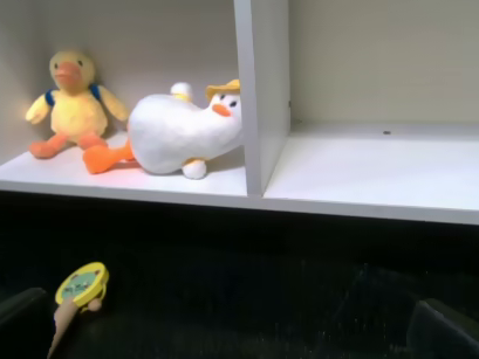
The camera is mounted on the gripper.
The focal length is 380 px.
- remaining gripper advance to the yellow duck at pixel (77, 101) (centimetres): 36.9
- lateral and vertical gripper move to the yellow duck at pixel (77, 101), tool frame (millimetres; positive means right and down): -195, 58
